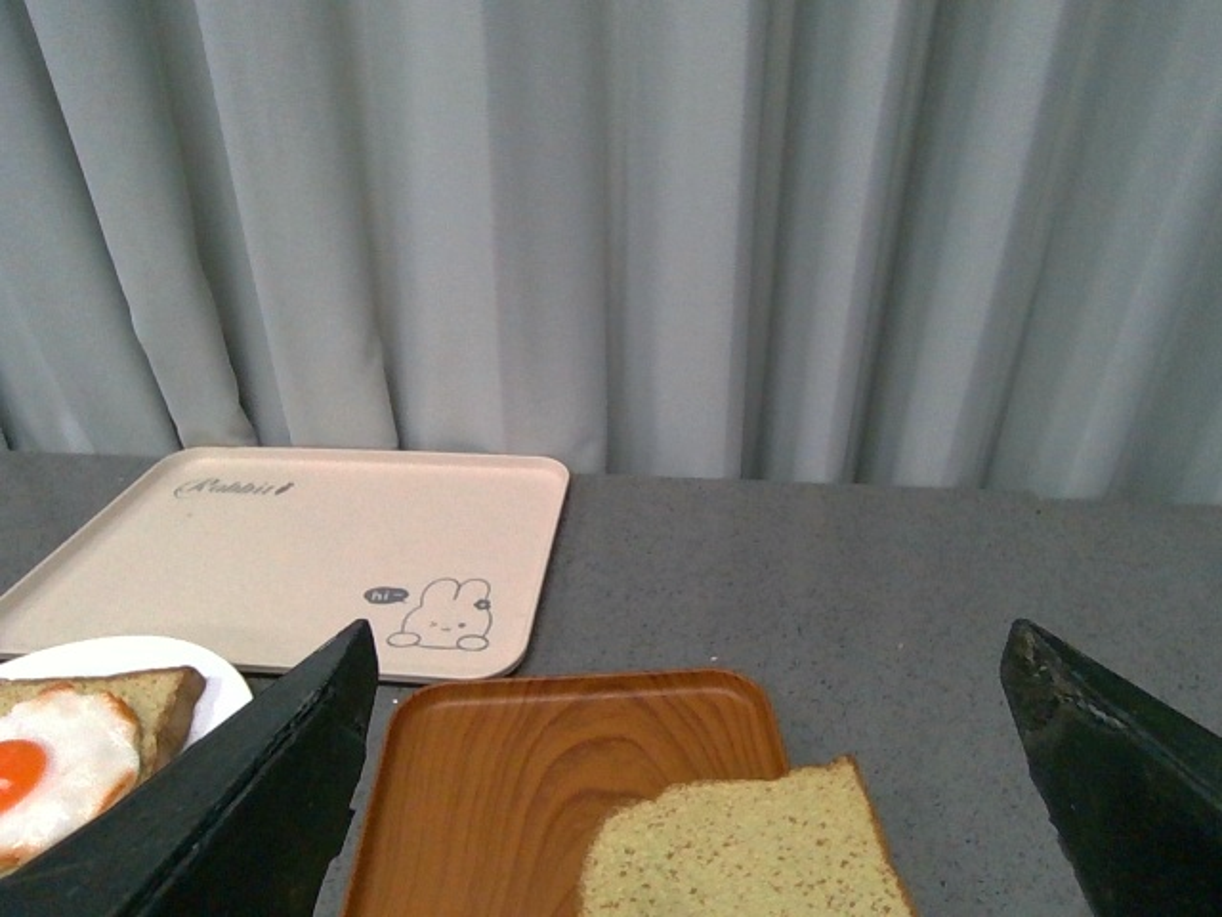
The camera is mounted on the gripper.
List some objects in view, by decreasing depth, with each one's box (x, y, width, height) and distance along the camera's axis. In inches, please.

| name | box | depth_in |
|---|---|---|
| gray curtain | [0, 0, 1222, 502] | 22.8 |
| white plate | [0, 636, 252, 109] | 16.6 |
| brown wooden tray | [346, 671, 443, 246] | 15.7 |
| bread slice | [0, 667, 206, 114] | 15.6 |
| fried egg | [0, 686, 139, 185] | 14.5 |
| bread slice | [580, 757, 335, 160] | 13.3 |

